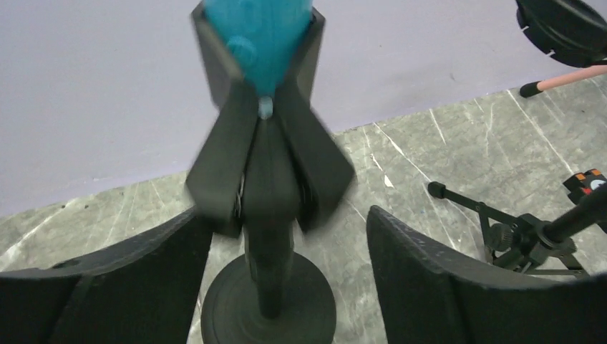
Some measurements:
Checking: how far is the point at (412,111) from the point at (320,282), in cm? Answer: approx 27.5 centimeters
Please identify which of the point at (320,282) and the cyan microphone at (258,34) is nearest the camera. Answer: It looks like the cyan microphone at (258,34) is nearer.
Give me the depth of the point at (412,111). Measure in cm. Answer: 42.4 centimeters.
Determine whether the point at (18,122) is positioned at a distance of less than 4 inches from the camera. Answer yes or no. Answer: No.
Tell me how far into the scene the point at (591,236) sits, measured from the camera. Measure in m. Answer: I'd say 0.328 meters.
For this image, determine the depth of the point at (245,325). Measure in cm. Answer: Around 23.8 centimeters.
